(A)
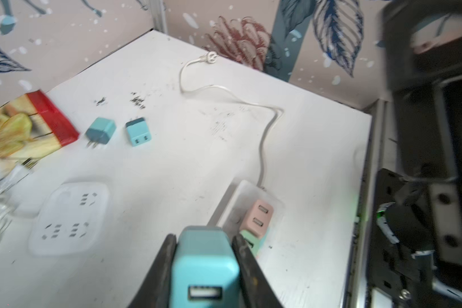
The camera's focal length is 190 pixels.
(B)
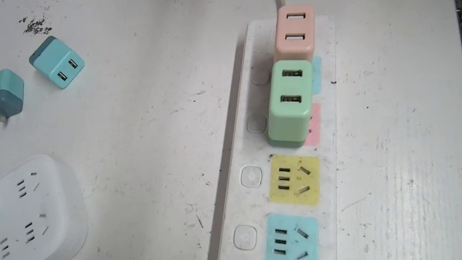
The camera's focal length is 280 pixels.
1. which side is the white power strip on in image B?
Left.
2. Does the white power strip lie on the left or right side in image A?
Left.
